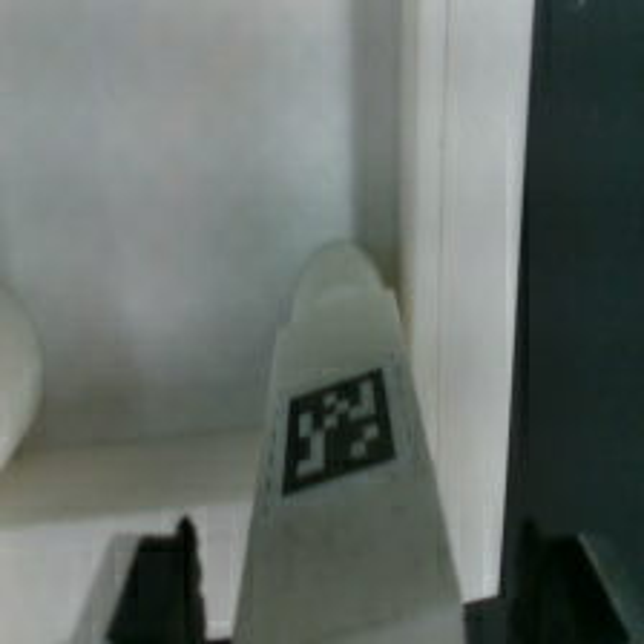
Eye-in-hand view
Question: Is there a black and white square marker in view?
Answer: Yes, there is a black and white square marker in view.

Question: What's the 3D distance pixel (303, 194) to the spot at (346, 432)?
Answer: 2.6 inches

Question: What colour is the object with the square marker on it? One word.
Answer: White

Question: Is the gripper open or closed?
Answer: The gripper is open.

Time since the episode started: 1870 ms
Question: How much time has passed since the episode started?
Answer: 1870 ms

